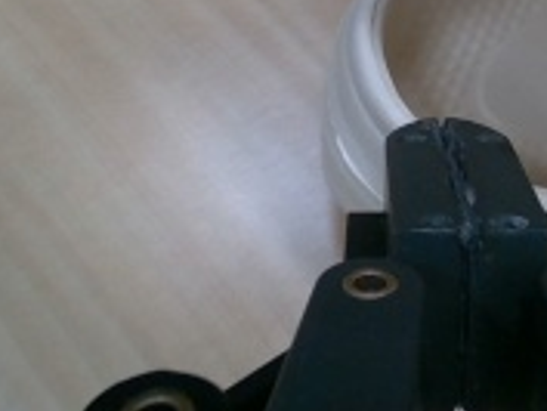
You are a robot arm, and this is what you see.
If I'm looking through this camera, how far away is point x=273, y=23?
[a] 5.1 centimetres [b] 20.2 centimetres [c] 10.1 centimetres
b
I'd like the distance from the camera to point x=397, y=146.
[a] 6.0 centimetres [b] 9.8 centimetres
b
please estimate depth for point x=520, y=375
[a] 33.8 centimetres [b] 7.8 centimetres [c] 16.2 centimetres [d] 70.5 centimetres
b
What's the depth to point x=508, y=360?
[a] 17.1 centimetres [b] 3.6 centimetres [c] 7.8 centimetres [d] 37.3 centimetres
c
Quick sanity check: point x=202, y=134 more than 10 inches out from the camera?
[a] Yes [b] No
b
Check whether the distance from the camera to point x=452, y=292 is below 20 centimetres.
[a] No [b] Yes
b
